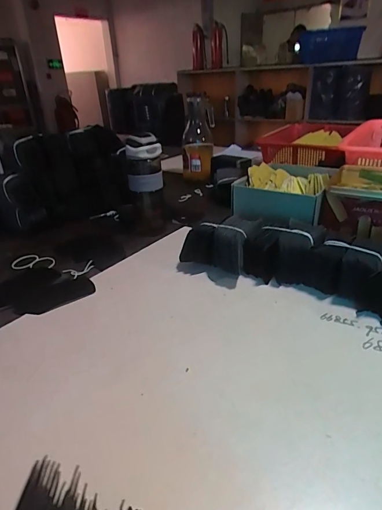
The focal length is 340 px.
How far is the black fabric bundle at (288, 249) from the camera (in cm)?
61.3
